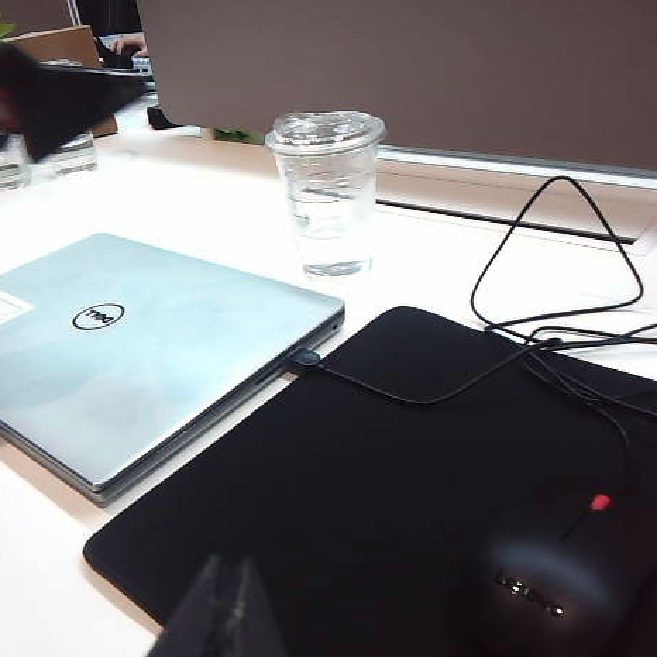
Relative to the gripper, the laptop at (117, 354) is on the left.
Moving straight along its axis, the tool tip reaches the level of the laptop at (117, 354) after 305 mm.
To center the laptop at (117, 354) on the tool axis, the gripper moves 118 mm to the left and 160 mm down.
